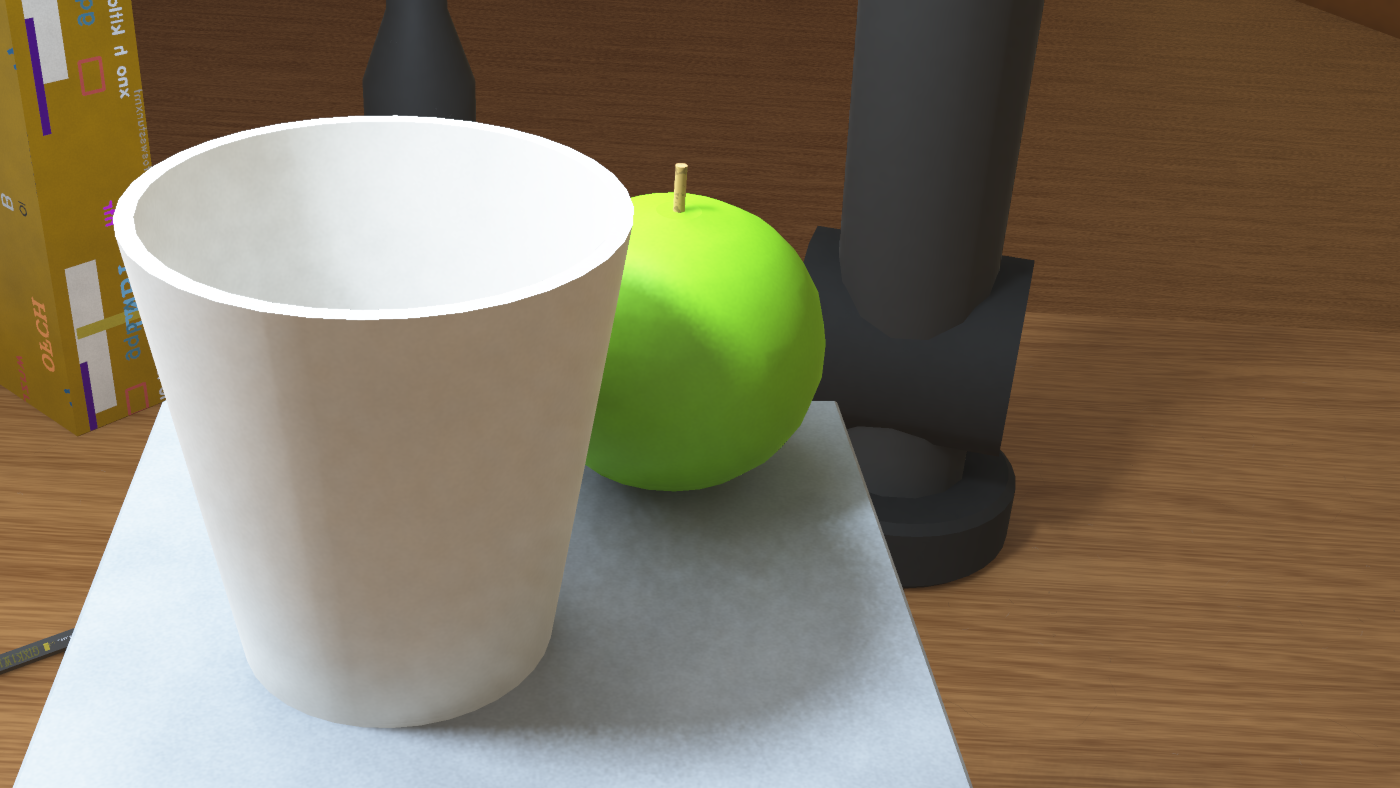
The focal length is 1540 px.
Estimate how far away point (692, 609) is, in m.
0.309
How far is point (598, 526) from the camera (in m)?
0.332
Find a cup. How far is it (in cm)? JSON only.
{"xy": [388, 423], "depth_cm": 23.2}
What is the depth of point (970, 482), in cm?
70.7
